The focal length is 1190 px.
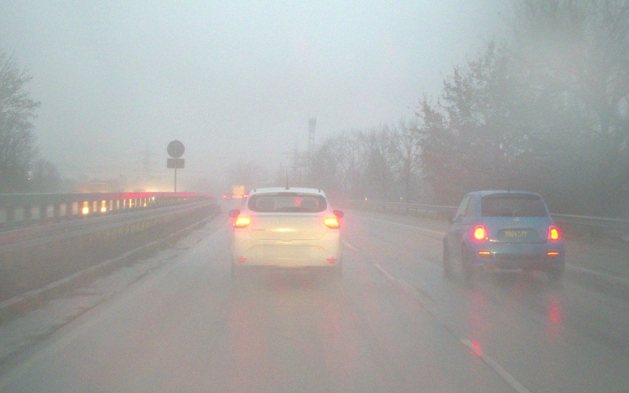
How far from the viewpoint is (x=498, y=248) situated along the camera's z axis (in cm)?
1793

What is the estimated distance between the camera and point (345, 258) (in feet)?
56.2

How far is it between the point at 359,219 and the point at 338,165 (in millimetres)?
843

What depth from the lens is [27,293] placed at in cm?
1542

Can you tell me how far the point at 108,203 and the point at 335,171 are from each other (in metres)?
11.9

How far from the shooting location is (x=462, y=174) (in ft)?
59.2

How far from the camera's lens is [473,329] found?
1788cm

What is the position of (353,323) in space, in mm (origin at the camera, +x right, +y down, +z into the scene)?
(556, 1825, 17099)

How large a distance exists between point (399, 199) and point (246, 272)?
2754 millimetres

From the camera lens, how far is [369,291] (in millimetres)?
16970

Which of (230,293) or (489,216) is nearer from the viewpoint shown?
(230,293)

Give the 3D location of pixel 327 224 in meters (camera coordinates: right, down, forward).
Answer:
(0.19, 0.40, 17.16)

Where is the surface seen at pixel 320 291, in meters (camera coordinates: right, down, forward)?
(0.09, 1.36, 17.13)

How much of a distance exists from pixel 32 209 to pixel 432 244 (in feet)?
21.6

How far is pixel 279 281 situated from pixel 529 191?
4.12 m

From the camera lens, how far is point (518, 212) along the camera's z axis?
18015 millimetres

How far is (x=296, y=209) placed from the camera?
1715 cm

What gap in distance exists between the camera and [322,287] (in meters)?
17.1

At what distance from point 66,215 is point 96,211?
12.9ft
